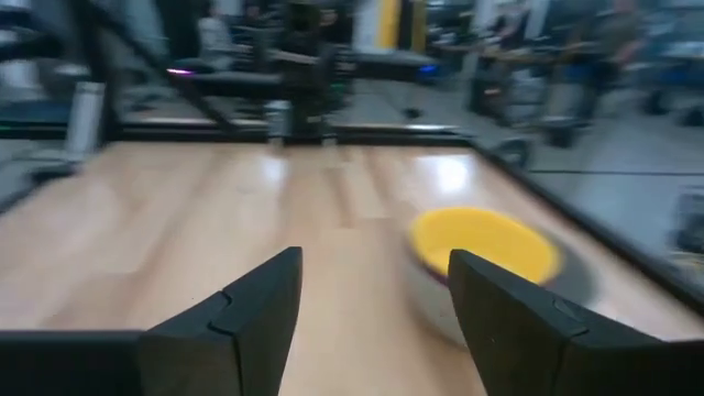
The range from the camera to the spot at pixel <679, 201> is 287 centimetres.
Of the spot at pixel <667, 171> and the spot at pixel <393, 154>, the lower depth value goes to the spot at pixel <393, 154>.
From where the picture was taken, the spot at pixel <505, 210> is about 52 centimetres away.
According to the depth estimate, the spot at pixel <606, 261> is 42 centimetres from the camera.
